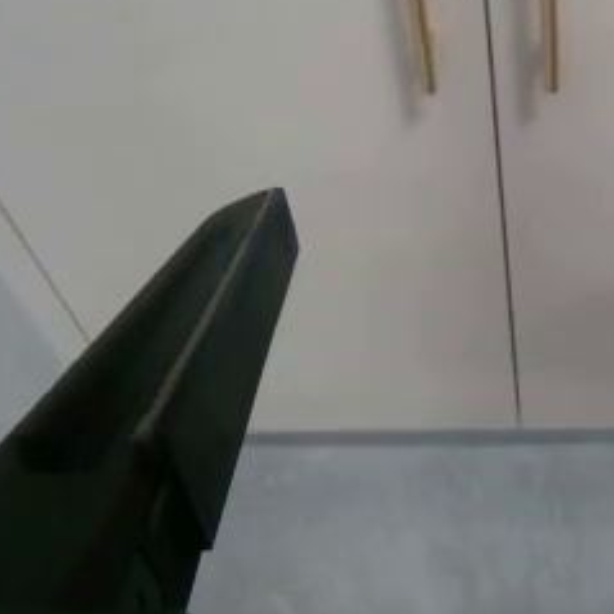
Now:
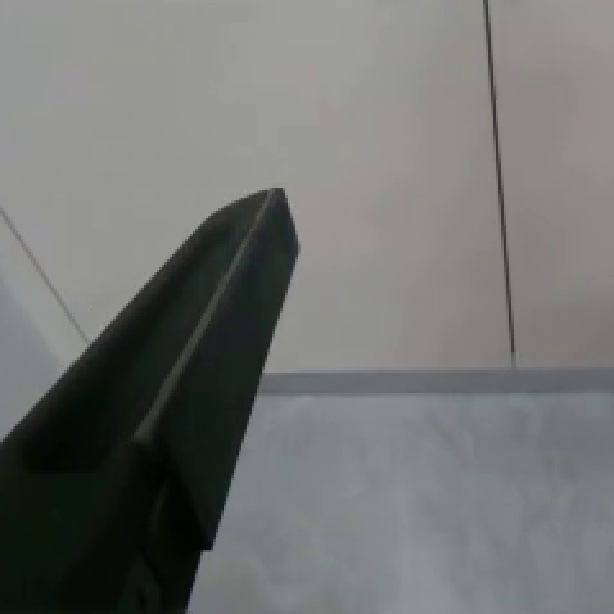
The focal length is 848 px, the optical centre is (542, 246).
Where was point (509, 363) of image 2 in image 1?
[511, 422]
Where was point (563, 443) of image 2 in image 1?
[565, 491]
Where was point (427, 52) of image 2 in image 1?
[444, 171]
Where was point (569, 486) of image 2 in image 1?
[569, 533]
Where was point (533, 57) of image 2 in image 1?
[537, 175]
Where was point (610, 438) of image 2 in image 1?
[607, 486]
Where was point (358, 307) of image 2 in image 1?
[378, 376]
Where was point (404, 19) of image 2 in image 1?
[424, 145]
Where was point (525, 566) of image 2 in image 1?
[530, 609]
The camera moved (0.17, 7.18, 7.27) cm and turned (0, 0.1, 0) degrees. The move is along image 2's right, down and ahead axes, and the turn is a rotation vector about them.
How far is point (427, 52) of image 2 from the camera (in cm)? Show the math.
In image 1: (444, 171)
Lens distortion: small
Without the rotation = (444, 171) rotated by (0, -0.1, 0) degrees = (442, 171)
Parallax in y = 171 - 52 = 119 px
Pixels from centre = 171 - 246 = -75 px
Depth = (focal length · move down - pixels from centre · move ahead) / parallax = (848 · 7.18 - (-75) · 7.27) / 119 = (6088.64 - (-545.25)) / 119 = 6633.89 / 119 = 55.7 cm
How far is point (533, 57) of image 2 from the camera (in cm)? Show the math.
In image 1: (537, 175)
Lens distortion: small
Without the rotation = (537, 175) rotated by (0, -0.1, 0) degrees = (536, 175)
Parallax in y = 175 - 57 = 118 px
Pixels from centre = 175 - 246 = -71 px
Depth = (focal length · move down - pixels from centre · move ahead) / parallax = (848 · 7.18 - (-71) · 7.27) / 118 = (6088.64 - (-516.17)) / 118 = 6604.81 / 118 = 56.0 cm
